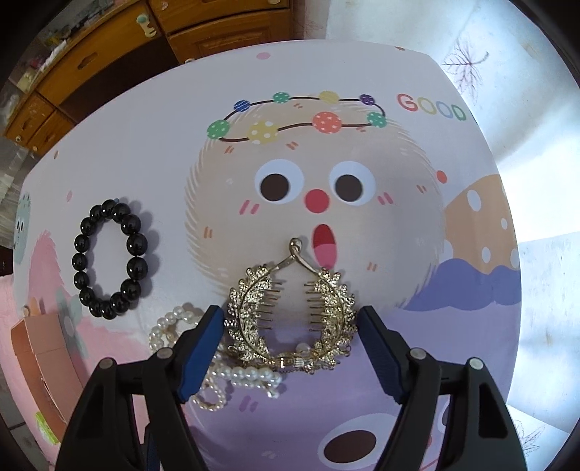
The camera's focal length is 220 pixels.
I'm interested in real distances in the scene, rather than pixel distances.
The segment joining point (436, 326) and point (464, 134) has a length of 7 inches.
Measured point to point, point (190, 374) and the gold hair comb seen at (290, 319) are 3 inches apart.
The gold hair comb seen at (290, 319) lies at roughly 5 inches from the camera.
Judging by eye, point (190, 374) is 3 inches from the camera.
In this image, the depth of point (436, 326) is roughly 5 inches.
